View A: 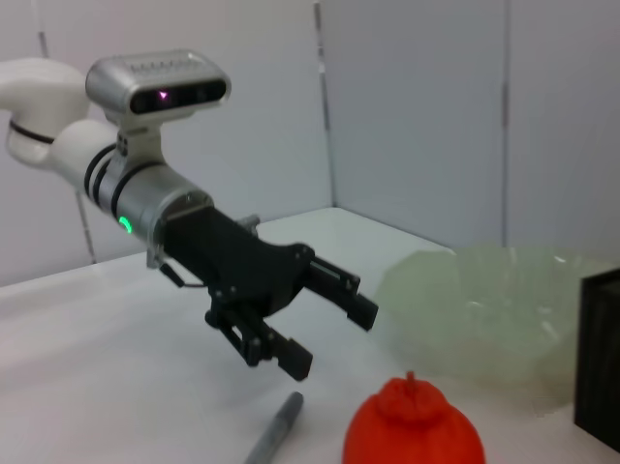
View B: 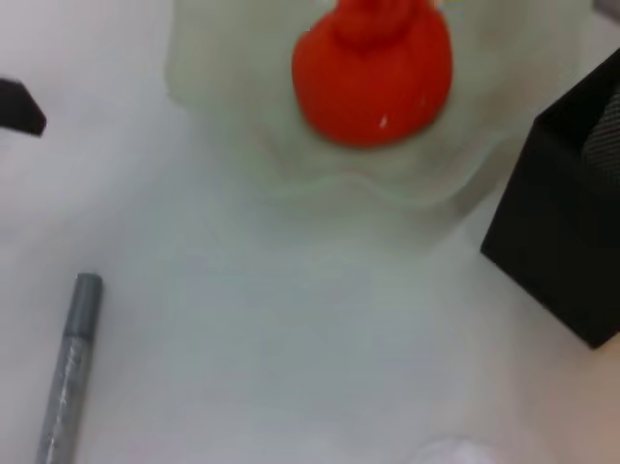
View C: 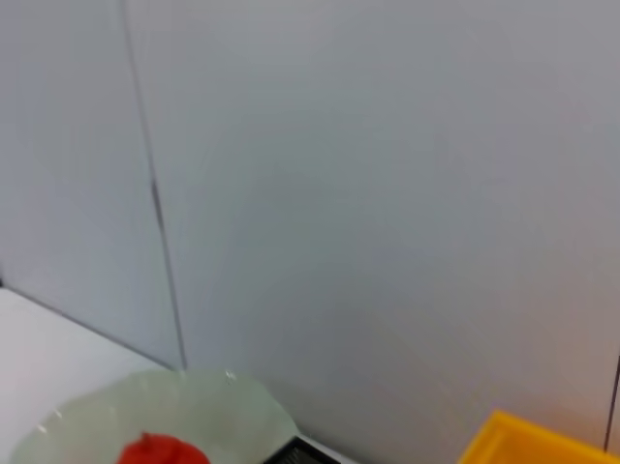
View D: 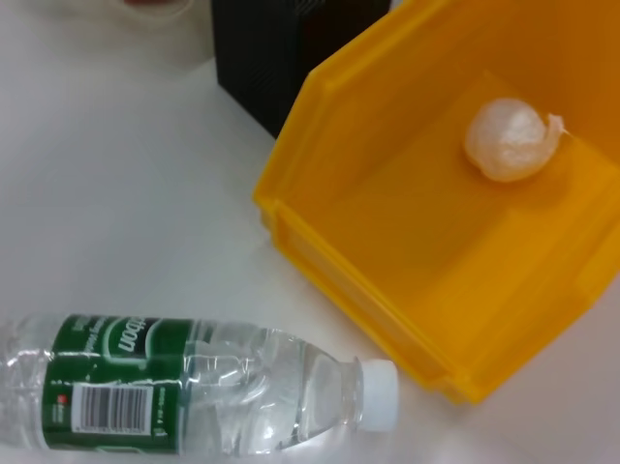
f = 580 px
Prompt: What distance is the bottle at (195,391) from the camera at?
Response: 25.3 centimetres.

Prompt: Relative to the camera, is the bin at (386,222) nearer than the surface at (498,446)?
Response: No.

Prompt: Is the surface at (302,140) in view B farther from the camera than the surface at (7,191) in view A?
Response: No.

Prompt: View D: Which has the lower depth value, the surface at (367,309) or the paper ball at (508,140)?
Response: The surface at (367,309).

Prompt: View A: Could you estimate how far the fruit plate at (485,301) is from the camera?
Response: 59.1 centimetres.

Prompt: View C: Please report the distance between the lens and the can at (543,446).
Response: 34.4 centimetres.

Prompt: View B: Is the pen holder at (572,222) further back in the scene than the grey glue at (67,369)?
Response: No.

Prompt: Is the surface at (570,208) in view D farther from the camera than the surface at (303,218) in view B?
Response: Yes.

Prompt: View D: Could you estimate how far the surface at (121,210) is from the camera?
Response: 34.1 centimetres.

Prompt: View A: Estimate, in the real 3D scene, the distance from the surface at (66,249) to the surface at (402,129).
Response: 51.4 centimetres.

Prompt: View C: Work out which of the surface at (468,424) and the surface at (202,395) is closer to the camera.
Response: The surface at (468,424).

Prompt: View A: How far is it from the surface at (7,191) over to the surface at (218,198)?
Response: 29.7 centimetres.

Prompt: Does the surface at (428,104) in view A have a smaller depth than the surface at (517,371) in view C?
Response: No.

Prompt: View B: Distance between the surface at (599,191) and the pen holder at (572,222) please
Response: 2.6 centimetres.

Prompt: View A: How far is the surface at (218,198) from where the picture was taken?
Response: 94.5 centimetres.

